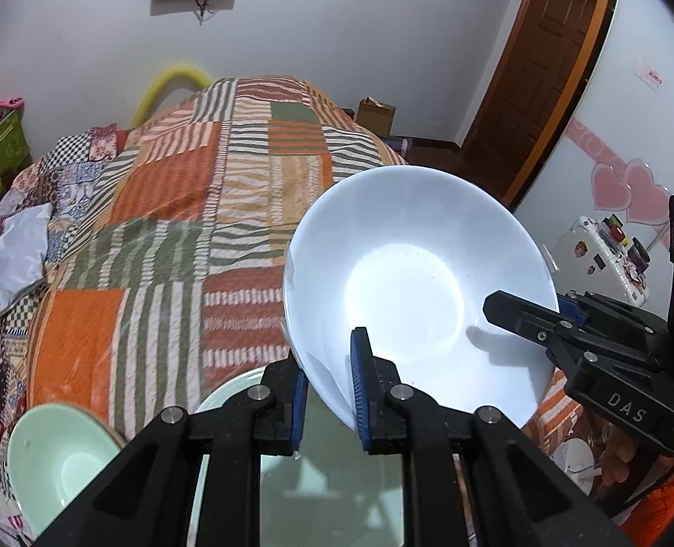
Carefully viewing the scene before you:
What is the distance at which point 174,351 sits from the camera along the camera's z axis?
0.791ft

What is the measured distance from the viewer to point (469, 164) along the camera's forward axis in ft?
6.887

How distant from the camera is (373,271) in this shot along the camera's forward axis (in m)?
0.158

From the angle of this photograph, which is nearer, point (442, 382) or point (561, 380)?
point (442, 382)

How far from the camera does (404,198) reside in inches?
6.01

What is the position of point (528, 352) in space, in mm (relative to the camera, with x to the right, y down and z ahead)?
(105, 44, 128)

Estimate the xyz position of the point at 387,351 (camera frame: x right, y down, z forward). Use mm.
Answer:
(26, 40, 145)

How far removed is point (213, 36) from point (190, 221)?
1294 mm

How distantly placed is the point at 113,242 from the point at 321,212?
0.347 meters

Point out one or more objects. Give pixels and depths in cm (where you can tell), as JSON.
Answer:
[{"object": "sticker-covered white case", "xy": [608, 258]}, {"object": "pale green plate", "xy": [332, 500], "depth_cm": 17.8}, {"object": "large white bowl", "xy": [407, 281], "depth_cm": 16.3}, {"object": "small green bowl", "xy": [61, 458]}, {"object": "wooden door", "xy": [542, 66]}, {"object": "patchwork quilt", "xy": [220, 206], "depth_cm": 39.4}]

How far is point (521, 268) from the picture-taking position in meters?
0.144

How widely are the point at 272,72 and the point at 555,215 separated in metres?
1.604

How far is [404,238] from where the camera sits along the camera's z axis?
0.541 feet

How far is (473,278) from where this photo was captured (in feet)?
0.539

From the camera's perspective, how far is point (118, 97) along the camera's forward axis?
37.08 inches

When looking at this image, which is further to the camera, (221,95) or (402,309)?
(221,95)

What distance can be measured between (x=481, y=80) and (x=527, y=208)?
134.3 centimetres
